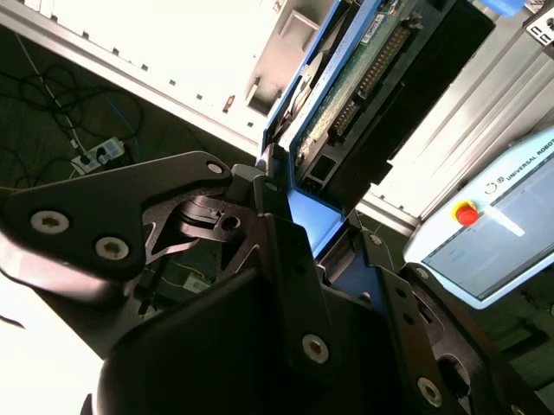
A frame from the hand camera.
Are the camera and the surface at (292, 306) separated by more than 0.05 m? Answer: Yes
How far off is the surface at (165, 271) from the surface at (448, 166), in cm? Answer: Roughly 148.0 cm
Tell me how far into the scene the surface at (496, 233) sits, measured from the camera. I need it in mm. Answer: Roughly 546 mm
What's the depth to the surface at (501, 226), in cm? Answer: Roughly 53.9 cm
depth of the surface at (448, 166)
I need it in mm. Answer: Roughly 524 mm
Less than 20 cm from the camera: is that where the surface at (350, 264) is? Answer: Yes
